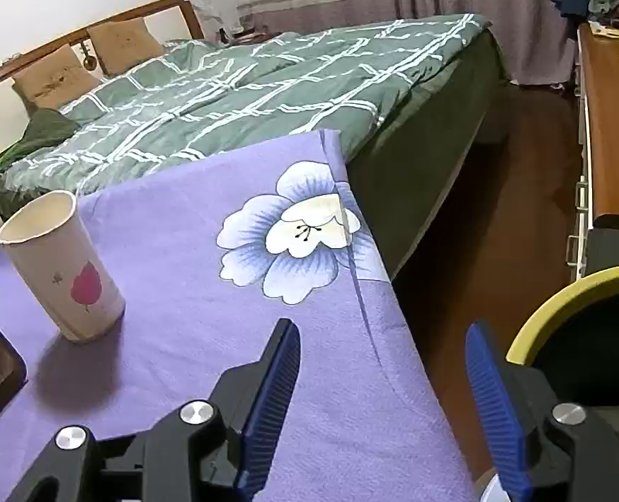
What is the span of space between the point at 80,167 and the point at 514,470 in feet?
4.50

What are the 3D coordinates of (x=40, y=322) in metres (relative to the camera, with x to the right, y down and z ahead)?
(-0.213, 0.058, 0.291)

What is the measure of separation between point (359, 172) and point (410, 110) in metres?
0.32

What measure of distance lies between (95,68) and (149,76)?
17.15 inches

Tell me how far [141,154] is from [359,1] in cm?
236.0

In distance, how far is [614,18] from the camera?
1.31m

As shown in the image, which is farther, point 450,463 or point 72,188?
point 72,188

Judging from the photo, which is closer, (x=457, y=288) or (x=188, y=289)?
(x=188, y=289)

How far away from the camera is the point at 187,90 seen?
5.411 ft

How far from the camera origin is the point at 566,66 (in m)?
2.19

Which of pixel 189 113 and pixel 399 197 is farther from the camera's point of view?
pixel 189 113

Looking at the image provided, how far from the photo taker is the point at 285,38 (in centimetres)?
219.7

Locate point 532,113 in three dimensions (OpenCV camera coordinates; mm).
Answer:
(1262, -791, 2174)

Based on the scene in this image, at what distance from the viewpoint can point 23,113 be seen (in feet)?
6.35

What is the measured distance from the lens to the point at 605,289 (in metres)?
0.25

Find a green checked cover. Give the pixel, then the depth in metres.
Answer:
(258,93), 1.324 metres

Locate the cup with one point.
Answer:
(59, 263)

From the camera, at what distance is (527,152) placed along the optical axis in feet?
6.20

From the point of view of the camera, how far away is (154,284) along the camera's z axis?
0.29m
